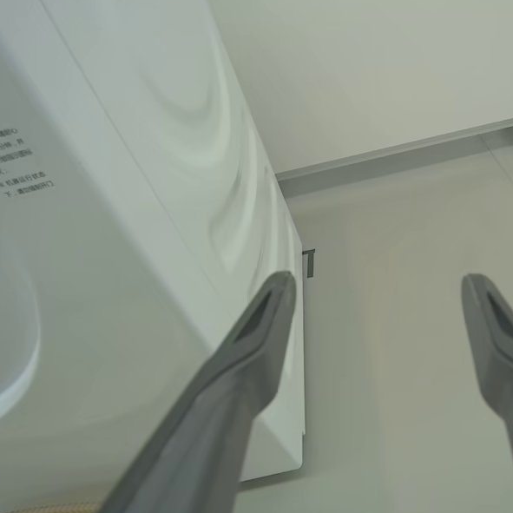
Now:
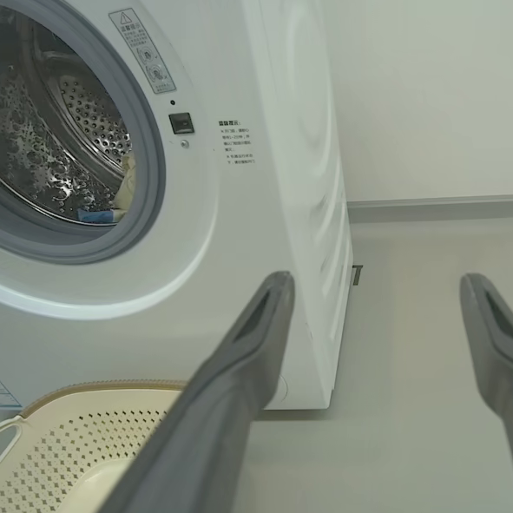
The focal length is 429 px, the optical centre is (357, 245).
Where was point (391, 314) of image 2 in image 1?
[359, 308]
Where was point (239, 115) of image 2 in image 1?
out of view
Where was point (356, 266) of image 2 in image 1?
[306, 251]
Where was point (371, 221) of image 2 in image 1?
[317, 190]
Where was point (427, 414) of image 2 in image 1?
[428, 439]
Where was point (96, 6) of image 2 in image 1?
out of view
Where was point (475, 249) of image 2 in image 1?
[443, 202]
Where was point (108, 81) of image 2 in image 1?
out of view
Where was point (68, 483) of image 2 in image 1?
out of view
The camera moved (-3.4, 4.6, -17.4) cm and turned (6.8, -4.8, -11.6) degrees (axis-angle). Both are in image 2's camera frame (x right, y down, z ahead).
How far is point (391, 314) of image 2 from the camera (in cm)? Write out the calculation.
Match in image 1: (359, 308)
Lens distortion: small
Corrected for the turn = (359, 308) rotated by (-6.8, 4.8, 11.6) degrees = (377, 364)
Parallax in y = 364 - 314 = 50 px
Pixels from centre = 364 - 245 = 119 px
Depth = (focal length · move down - pixels from centre · move ahead) / parallax = (429 · 4.6 - 119 · (-17.4)) / 50 = (1973.4 - (-2070.6)) / 50 = 4044 / 50 = 80.9 cm
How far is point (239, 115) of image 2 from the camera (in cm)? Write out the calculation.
Match in image 1: out of view, so can't triangulate
Depth by eye ≈ 39.1 cm
